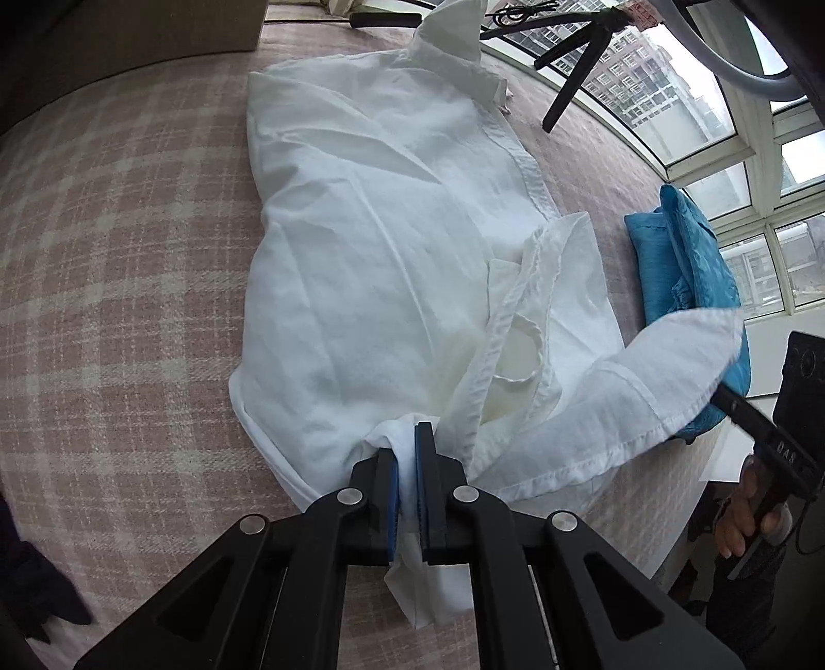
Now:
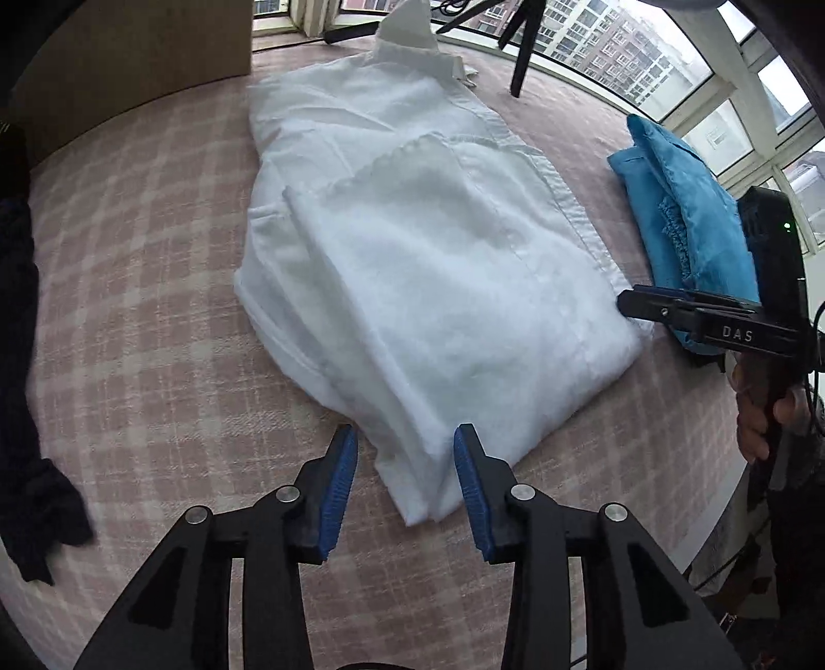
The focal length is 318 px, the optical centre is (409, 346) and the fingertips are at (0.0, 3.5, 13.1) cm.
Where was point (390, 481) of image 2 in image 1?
[392, 585]
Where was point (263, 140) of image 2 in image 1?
[265, 169]
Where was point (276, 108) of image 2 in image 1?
[284, 116]
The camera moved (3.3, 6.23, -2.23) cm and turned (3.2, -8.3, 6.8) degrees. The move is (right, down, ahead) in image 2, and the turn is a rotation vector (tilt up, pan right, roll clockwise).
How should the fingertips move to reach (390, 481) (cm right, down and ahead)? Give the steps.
In image 1: (392, 585)
Lens distortion: too large to triangulate
Depth ≈ 13.2 cm
Right of the camera ≈ -0.8 cm
Down from the camera ≈ 6.0 cm
Offset = (right, down, depth) - fingertips = (-0.8, 6.0, 13.2) - (0.0, 3.5, 13.1) = (-0.8, 2.5, 0.1) cm
Between the fingers? no
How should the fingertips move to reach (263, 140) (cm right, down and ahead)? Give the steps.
In image 1: (265, 169)
Lens distortion: too large to triangulate
Depth ≈ 16.6 cm
Right of the camera ≈ -10.0 cm
Down from the camera ≈ -14.1 cm
Offset = (right, down, depth) - fingertips = (-10.0, -14.1, 16.6) - (0.0, 3.5, 13.1) = (-10.0, -17.6, 3.5) cm
Between the fingers? no
